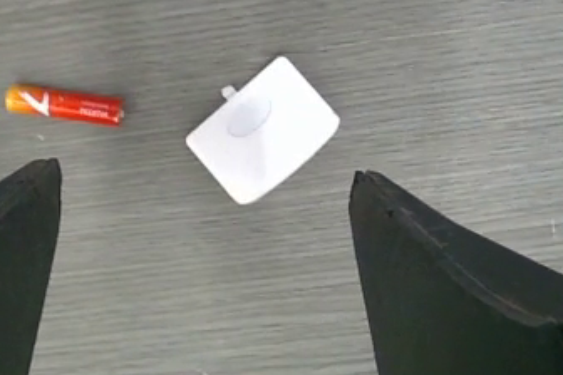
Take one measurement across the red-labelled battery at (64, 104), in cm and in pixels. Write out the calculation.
True size ≈ 4.4 cm
Edge pixels: (5, 96), (123, 112)
Size in pixels = √((123 - 5)² + (112 - 96)²) = 119 px
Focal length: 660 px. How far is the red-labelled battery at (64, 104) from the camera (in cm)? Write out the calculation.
Distance = focal length · true size / size in pixels = 660 · 4.4 / 119 = 24.4 cm
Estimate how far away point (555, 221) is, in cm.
23.9
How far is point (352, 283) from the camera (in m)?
0.245
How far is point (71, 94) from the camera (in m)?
0.241
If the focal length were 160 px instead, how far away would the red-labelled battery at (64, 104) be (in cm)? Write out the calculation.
Distance = focal length · true size / size in pixels = 160 · 4.4 / 119 = 5.9 cm
